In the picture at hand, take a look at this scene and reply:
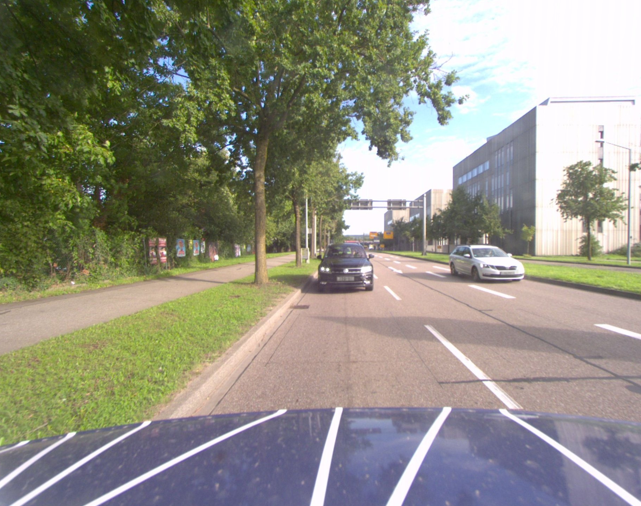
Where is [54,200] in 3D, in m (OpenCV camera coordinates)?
(-6.79, -1.35, 8.67)

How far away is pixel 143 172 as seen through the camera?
1313 centimetres

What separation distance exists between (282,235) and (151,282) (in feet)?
163

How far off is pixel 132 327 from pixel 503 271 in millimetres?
12133

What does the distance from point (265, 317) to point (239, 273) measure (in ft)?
36.7

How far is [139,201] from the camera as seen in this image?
669 inches

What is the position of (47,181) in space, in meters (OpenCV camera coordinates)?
(-7.00, -1.86, 8.71)

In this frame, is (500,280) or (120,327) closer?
(120,327)

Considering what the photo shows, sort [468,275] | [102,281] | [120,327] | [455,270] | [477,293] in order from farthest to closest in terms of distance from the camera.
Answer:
[455,270] > [468,275] > [102,281] > [477,293] > [120,327]

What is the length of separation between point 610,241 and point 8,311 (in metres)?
64.9

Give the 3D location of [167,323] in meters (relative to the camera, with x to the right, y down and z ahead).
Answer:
(-3.15, 1.46, 6.92)

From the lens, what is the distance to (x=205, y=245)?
25401 millimetres

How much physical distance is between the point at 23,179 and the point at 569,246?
60.3 meters

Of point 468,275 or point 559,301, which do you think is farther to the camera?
point 468,275

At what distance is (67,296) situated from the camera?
9.30 meters

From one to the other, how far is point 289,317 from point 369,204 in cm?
3001

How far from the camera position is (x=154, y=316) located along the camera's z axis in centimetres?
728

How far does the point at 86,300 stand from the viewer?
904cm

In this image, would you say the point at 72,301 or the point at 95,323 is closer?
the point at 95,323

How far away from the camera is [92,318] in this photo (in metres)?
7.10

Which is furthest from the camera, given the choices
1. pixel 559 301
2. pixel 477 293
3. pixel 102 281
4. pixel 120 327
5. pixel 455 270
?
pixel 455 270

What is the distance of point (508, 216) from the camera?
184 feet

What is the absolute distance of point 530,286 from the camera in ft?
37.3
